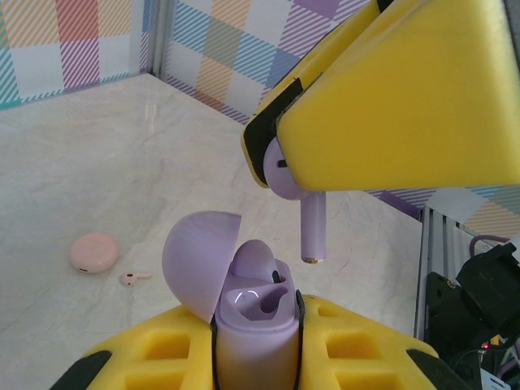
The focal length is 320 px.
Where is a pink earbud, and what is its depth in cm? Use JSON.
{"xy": [136, 278], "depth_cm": 35.4}
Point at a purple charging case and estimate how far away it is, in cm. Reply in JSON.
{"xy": [251, 330], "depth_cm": 6.6}
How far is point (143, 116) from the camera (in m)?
0.623
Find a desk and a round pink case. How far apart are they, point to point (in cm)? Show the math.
Desk: at (122, 162), depth ≈ 50.4 cm
Round pink case: at (93, 253), depth ≈ 35.2 cm
Offset across the image ≈ 12.0 cm
Depth offset = 50.4 − 35.2 = 15.2 cm
Total distance = √(offset across the image² + depth offset²) = √(12.0² + 15.2²) = 19.4 cm
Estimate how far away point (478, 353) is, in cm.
42.8
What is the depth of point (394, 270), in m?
0.508
